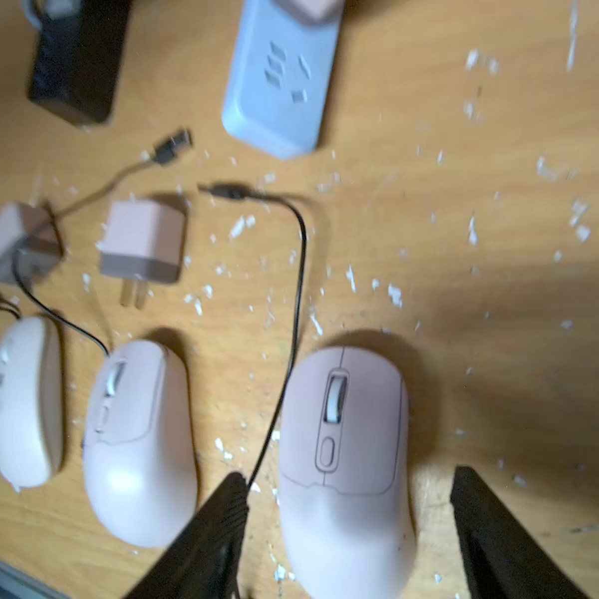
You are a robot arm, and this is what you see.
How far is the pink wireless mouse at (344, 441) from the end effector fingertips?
1.5 in
